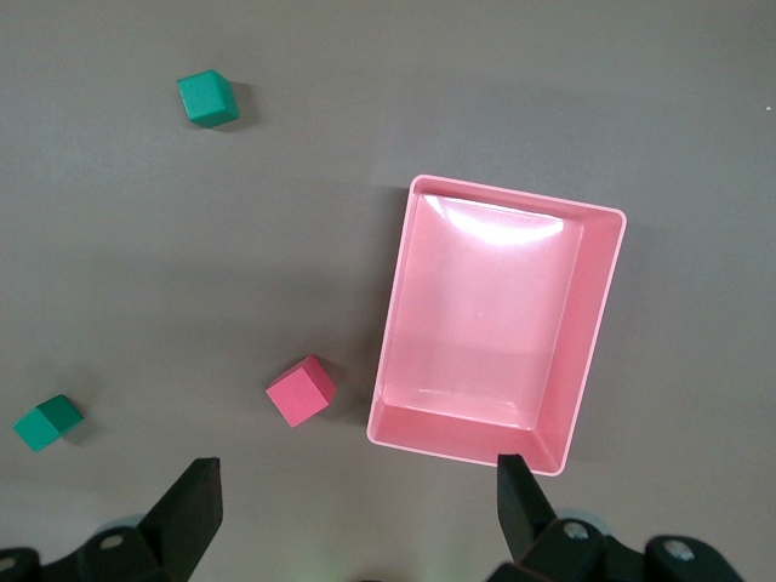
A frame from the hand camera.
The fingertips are 47.3cm off the table.
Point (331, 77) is 0.0cm above the table.
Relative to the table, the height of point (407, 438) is 7.7cm.
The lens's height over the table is 62.5cm.
